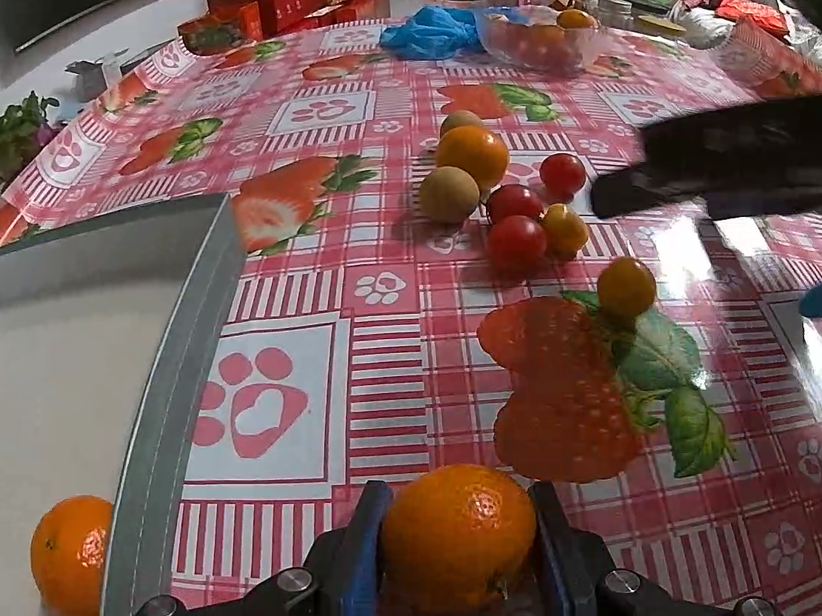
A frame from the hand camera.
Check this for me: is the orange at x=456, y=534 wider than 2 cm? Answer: Yes
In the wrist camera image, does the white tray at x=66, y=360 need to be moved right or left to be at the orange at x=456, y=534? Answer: right
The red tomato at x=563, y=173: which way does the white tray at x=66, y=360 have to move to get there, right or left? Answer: right
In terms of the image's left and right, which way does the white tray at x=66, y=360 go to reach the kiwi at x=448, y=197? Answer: right
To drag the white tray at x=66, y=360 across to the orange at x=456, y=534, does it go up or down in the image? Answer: down
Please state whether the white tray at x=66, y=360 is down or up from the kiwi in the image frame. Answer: down
